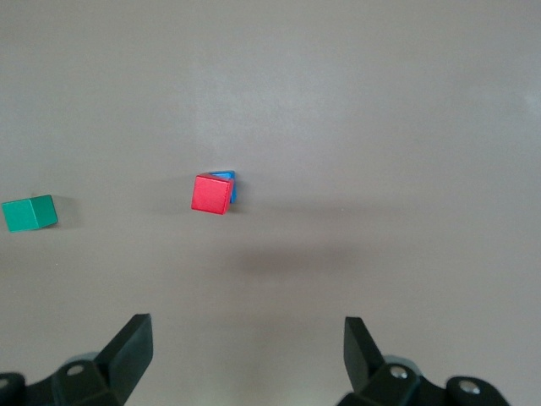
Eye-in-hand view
Input: Width of the red block please.
(a) 9 centimetres (b) 5 centimetres
Output: b
Input: What distance separates the red block from the camera?
(a) 46 centimetres (b) 89 centimetres
Output: a
